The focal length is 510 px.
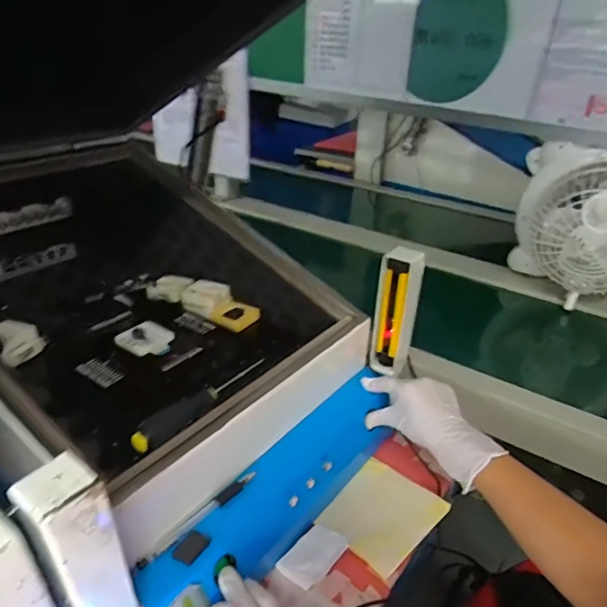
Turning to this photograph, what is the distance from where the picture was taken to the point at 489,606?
0.703 meters

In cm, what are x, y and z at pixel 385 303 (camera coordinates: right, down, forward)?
(10.2, 0.2, 63.1)

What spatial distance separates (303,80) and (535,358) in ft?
2.211

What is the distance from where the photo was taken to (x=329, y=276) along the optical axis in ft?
4.612

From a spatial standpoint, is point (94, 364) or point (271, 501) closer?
point (271, 501)

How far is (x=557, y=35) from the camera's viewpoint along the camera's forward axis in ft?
2.384

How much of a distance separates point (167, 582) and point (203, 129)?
1.850 feet

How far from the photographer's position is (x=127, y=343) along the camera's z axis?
586 millimetres

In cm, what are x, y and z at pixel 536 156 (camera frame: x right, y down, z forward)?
(37.1, -23.1, 83.5)

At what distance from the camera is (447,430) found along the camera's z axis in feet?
1.719

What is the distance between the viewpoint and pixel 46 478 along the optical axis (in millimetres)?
285

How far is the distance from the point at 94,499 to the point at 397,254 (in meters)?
0.420

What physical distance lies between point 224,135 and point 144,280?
509 millimetres

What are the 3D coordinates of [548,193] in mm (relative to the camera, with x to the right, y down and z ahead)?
(370, -164, 788)

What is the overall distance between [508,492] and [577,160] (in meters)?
0.548

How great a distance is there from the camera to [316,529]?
1.696ft

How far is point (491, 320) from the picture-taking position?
937mm

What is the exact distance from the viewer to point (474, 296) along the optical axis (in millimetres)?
949

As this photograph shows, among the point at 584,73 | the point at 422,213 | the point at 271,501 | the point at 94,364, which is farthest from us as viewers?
the point at 422,213

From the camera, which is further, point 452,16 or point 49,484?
point 452,16

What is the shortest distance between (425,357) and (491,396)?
0.098m

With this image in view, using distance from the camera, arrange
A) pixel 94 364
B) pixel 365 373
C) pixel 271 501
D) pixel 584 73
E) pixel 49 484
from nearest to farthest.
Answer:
pixel 49 484
pixel 271 501
pixel 94 364
pixel 365 373
pixel 584 73

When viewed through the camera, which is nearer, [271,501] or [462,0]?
[271,501]
